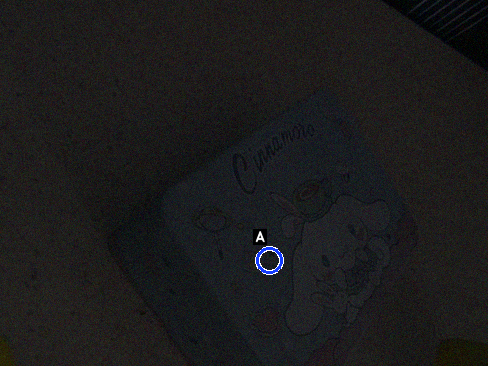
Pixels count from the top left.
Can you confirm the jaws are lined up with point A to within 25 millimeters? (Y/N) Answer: N.
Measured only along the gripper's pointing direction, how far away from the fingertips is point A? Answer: ~112 millimeters.
